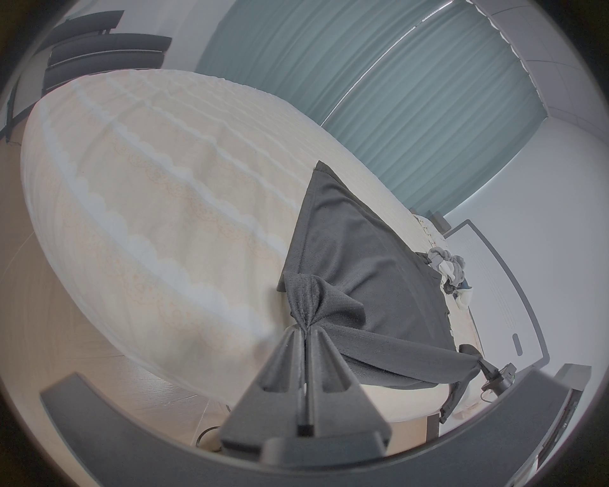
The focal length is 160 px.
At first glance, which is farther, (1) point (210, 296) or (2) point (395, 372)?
(2) point (395, 372)

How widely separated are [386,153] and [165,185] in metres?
1.826

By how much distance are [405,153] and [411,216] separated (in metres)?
0.660

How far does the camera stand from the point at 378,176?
1577mm

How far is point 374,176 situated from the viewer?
1.186 m

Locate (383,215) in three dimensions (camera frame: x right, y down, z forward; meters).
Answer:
(0.268, -0.096, 0.517)

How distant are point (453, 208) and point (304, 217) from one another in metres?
2.323

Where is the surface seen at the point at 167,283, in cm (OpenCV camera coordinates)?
(-8.4, 2.5, 8.3)

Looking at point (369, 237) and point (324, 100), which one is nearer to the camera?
point (369, 237)

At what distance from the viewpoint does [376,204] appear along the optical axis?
0.548 m

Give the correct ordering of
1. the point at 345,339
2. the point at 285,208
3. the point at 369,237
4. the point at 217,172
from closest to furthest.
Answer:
1. the point at 345,339
2. the point at 217,172
3. the point at 285,208
4. the point at 369,237

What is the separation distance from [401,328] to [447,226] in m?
2.013

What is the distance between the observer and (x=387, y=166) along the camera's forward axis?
1.496 m

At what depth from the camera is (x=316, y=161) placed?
39.9cm

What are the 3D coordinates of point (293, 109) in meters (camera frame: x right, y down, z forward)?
(-0.072, -0.934, 0.953)

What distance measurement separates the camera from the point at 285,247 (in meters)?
0.161

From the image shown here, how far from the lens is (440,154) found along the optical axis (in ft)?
4.086

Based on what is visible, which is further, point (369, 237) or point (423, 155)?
point (423, 155)

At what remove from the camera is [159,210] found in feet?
0.321

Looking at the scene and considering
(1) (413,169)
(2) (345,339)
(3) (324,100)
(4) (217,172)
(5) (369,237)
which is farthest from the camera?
(1) (413,169)

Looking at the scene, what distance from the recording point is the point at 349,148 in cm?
147.6

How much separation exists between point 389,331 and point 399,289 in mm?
89

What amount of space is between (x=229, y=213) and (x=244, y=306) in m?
0.083
